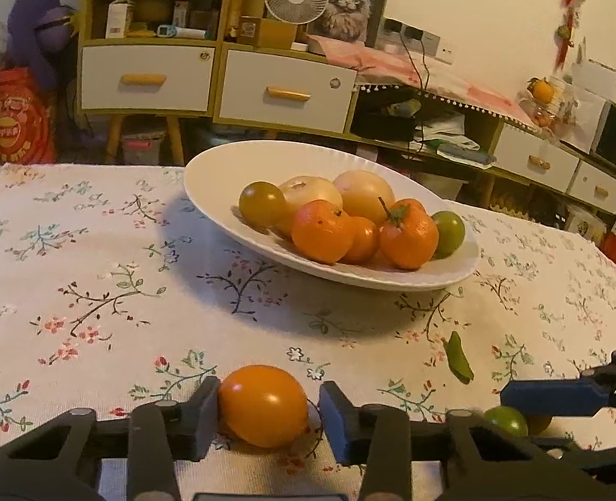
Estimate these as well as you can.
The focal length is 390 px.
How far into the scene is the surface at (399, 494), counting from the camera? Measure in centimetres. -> Depth: 5.9 centimetres.
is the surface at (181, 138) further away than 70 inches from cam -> no
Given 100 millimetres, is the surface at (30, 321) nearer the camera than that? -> no
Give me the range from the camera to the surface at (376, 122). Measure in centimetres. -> The camera is 110.4 centimetres from the surface at (376, 122).
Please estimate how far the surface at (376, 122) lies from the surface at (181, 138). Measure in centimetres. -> It's about 57.0 centimetres.
